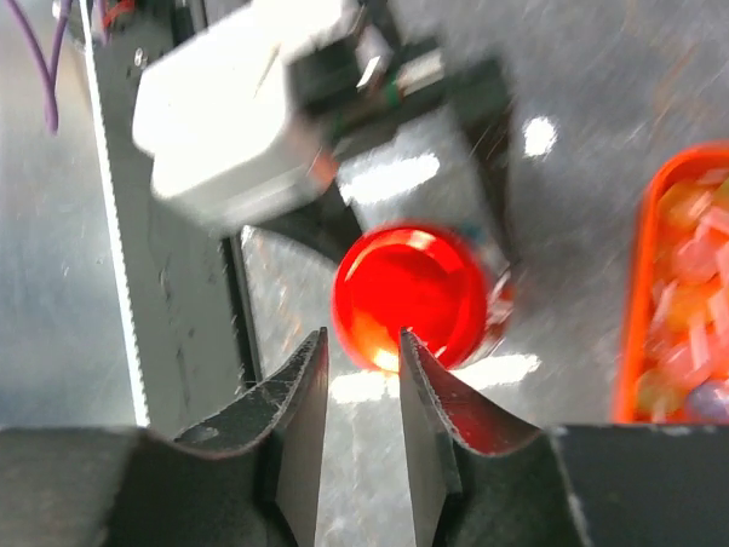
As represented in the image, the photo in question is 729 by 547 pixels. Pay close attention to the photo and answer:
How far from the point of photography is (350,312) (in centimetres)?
19.4

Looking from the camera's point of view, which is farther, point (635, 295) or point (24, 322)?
point (24, 322)

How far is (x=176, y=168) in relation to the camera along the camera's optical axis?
0.116m

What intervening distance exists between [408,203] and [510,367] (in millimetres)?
125

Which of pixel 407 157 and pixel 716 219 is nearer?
pixel 716 219

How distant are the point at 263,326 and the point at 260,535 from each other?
0.319 meters

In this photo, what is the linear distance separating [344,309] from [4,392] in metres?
0.528

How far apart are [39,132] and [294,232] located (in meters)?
0.436

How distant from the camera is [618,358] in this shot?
26.8 cm

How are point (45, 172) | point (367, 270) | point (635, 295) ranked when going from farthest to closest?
point (45, 172) > point (635, 295) > point (367, 270)

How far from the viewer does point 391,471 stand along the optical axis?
1.081ft

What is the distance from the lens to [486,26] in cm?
29.8

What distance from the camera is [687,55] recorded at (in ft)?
0.829

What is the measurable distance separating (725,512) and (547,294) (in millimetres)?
268

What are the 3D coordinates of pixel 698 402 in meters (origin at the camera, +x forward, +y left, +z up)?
(0.244, -0.176, -0.068)

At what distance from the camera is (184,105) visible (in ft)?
0.387

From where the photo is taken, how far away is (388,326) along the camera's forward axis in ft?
0.617

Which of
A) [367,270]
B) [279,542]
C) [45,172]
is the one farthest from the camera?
[45,172]

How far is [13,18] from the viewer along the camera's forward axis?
1.666 feet

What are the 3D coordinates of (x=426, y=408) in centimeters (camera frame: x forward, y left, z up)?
(8.8, -1.2, -2.5)

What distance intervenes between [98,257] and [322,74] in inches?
16.76

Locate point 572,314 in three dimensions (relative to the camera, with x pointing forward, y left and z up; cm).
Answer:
(27.9, -12.3, -2.4)
